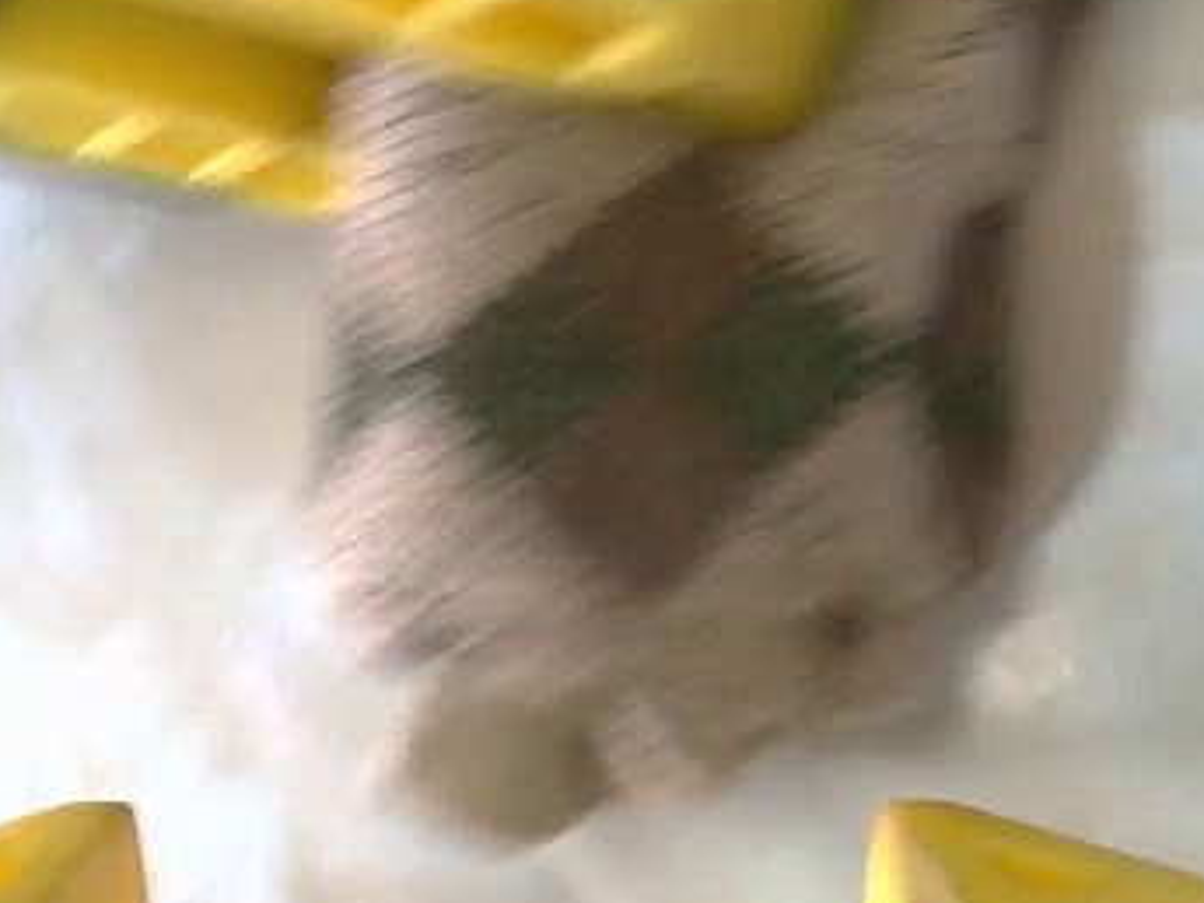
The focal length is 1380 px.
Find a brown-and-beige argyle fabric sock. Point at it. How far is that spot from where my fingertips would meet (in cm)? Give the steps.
Where the fingertips would meet: pixel (506, 874), depth ≈ 9.3 cm
Brown-and-beige argyle fabric sock: pixel (663, 481), depth ≈ 10.3 cm
Ahead = object depth − fingertip depth = 10.3 − 9.3 = 1.0 cm
Right of the fingertips ≈ 1.2 cm
Down from the fingertips ≈ -2.6 cm
Straight-line distance = √(ahead² + right² + down²) = √(1.0² + 1.2² + (-2.6)²) = 3.0 cm
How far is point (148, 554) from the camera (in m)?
0.16
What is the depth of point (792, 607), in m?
0.11
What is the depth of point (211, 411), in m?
0.16
